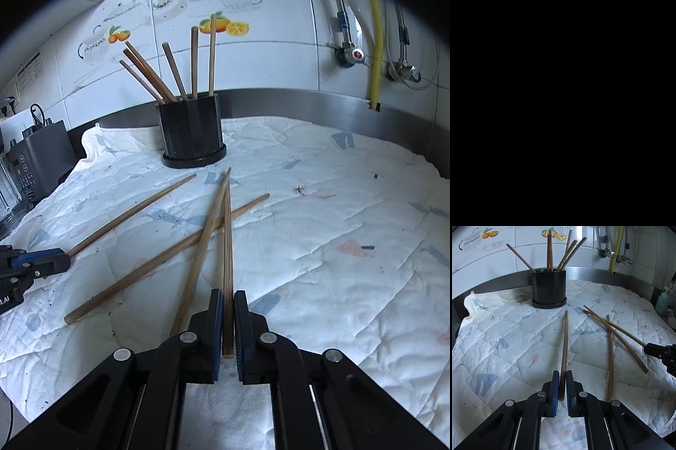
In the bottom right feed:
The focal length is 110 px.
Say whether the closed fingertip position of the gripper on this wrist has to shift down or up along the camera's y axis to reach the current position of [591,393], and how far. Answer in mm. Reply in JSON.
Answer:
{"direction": "down", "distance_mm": 29}

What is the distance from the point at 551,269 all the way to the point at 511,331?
0.601 feet

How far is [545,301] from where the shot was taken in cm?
29.3

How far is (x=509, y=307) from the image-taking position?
1.043 ft

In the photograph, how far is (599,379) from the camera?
13.9cm

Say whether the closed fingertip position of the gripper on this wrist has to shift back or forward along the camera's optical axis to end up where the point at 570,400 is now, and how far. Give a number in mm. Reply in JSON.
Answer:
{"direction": "back", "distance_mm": 57}

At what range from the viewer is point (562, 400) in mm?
107

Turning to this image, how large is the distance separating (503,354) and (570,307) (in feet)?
0.748

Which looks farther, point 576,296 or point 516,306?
point 576,296

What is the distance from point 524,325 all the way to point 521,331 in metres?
0.023

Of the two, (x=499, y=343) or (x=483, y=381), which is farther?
(x=499, y=343)

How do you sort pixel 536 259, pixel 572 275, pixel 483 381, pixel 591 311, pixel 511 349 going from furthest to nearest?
pixel 572 275, pixel 536 259, pixel 591 311, pixel 511 349, pixel 483 381

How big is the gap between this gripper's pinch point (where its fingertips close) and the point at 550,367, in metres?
0.034

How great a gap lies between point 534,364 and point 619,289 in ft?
1.800

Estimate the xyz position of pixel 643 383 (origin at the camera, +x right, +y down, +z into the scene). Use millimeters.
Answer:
(132, 71, 127)

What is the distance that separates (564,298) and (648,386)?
0.317m

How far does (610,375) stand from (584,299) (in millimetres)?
294

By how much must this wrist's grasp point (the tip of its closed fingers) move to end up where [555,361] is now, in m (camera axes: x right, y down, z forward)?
(-0.013, -0.007, 0.035)

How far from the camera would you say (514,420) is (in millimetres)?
51

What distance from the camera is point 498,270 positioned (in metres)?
0.281

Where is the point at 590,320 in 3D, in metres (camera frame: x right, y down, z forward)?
(0.065, -0.044, 0.256)

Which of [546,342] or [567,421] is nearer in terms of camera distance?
[567,421]

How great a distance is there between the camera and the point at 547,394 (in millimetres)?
76

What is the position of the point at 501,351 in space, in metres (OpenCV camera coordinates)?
(-0.118, 0.024, 0.175)

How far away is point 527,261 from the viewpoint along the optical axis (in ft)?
1.016

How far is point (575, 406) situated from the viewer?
66mm

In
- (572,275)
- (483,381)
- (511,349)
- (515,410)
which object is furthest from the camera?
(572,275)
